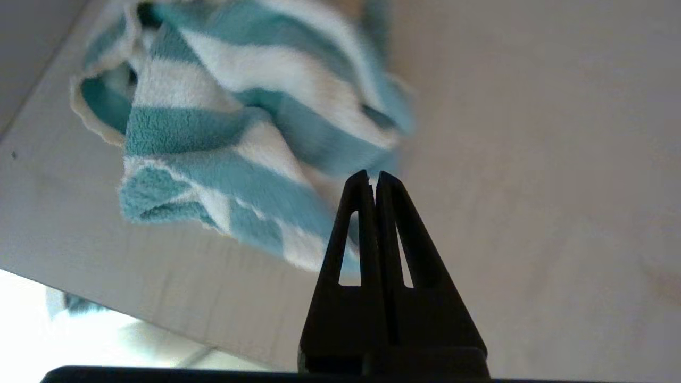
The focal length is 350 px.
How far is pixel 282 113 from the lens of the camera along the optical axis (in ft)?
0.687

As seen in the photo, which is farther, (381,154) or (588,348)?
(588,348)

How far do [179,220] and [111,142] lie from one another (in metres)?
0.068

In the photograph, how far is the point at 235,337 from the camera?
0.813 feet

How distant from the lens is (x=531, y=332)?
0.910 ft

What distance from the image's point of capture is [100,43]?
0.222 metres

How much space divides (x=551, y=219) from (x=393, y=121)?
0.559ft

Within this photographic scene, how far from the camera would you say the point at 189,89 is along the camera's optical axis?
20.2cm

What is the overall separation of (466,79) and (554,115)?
8.7 cm

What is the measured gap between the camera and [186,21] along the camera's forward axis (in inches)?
7.80

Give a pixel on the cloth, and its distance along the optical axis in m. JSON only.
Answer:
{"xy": [223, 139], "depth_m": 0.208}

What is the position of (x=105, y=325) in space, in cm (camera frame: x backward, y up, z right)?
(-24.1, -9.2, -16.6)

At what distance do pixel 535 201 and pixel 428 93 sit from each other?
0.423ft

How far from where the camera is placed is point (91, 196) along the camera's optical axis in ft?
0.804

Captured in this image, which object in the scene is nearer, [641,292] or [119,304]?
[119,304]

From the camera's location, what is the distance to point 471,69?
0.300 m

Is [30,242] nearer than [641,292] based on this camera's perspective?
Yes

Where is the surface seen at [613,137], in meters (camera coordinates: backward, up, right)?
(-0.312, 0.052, 0.246)
